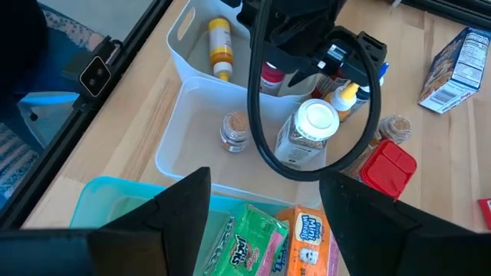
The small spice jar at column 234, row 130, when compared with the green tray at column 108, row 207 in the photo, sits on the right.
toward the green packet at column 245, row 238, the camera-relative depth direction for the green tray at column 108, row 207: closer
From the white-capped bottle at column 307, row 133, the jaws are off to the left as seen in the photo.
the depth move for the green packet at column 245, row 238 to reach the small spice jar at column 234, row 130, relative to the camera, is farther
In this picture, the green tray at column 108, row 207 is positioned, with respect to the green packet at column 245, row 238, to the left.
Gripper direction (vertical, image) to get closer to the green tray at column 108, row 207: down.
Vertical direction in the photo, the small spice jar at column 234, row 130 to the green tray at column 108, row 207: down.
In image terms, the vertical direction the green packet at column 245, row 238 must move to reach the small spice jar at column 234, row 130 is up.
